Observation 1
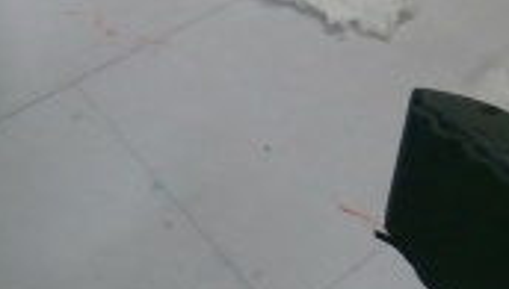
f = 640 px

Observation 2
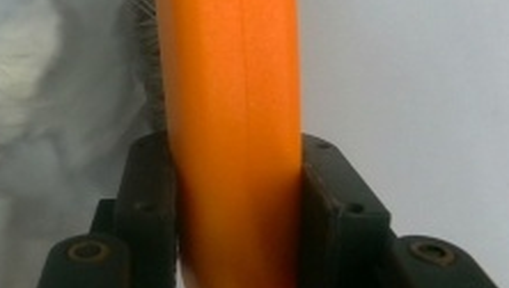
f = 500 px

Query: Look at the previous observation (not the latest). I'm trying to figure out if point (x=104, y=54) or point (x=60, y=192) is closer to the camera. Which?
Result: point (x=60, y=192)
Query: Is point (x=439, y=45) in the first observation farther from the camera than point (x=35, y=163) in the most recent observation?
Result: yep
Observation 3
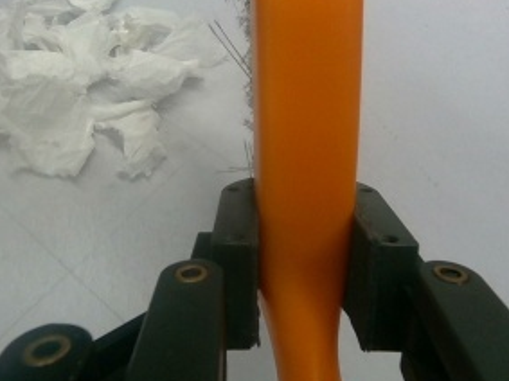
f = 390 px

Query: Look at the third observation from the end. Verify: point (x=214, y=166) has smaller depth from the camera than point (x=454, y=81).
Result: yep
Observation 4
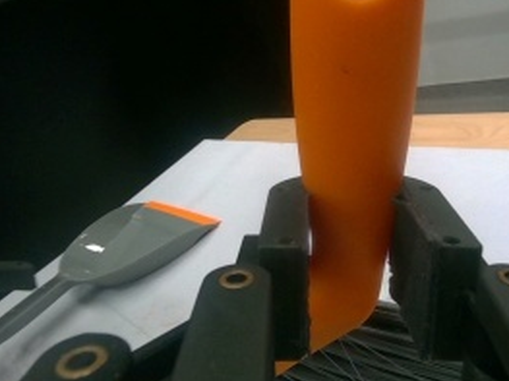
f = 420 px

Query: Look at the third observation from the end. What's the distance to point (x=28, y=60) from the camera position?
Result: approximately 12.4 centimetres
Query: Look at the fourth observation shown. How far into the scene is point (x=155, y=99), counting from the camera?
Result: approximately 109.8 centimetres
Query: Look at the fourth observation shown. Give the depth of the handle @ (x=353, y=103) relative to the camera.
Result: approximately 8.0 centimetres
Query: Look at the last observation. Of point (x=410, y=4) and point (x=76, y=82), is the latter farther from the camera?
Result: yep
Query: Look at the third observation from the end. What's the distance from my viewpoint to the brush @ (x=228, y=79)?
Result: approximately 8.3 centimetres
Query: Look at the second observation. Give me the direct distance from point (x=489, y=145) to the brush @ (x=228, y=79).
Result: approximately 15.6 centimetres
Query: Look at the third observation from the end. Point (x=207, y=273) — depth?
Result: approximately 9.1 centimetres
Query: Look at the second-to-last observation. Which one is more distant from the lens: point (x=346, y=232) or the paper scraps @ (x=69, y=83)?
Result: the paper scraps @ (x=69, y=83)
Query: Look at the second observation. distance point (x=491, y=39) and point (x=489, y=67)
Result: approximately 1.1 centimetres
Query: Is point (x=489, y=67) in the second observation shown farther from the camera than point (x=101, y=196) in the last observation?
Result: nope
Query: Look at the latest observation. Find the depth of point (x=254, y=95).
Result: approximately 129.8 centimetres
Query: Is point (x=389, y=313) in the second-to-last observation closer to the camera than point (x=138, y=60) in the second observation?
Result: yep
